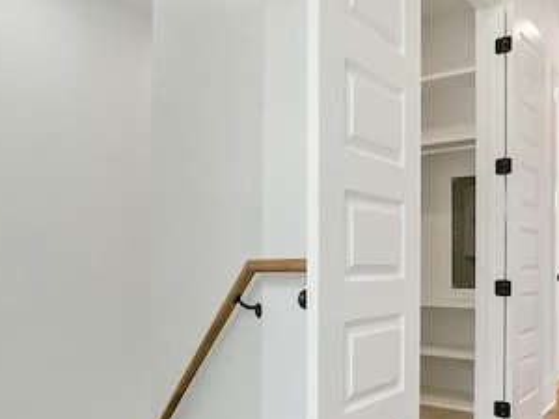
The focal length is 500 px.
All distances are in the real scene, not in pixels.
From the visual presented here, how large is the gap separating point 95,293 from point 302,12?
2535 millimetres

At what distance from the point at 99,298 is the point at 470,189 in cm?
287

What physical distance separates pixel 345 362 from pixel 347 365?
1cm

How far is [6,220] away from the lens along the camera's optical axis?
10.4ft

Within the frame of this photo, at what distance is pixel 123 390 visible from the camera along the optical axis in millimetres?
3587

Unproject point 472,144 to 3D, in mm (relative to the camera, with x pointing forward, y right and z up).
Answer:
(3650, 1409, 449)

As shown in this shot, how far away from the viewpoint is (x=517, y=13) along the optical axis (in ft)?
9.76

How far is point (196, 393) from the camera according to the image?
2236 mm

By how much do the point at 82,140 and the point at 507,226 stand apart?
9.27 ft

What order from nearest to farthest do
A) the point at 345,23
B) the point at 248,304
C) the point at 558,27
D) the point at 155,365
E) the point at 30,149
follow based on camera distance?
the point at 345,23
the point at 248,304
the point at 155,365
the point at 30,149
the point at 558,27

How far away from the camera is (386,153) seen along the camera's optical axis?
1605 millimetres

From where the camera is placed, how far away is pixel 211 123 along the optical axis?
2.27 m

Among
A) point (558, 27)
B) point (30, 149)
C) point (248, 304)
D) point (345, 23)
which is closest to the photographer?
point (345, 23)

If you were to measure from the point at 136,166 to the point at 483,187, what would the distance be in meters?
2.51

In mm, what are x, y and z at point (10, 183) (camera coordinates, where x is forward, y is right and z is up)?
(3214, -1667, 134)

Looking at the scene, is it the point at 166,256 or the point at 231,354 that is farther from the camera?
the point at 166,256

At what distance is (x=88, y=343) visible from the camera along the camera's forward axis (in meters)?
3.45

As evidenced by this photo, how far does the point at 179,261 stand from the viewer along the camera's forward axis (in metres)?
2.42

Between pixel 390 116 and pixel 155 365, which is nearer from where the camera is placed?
pixel 390 116

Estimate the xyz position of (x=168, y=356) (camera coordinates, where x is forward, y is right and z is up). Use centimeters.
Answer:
(242, -55, -75)

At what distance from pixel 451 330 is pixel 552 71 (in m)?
2.00

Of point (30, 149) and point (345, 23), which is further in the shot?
point (30, 149)

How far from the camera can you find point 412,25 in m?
1.82
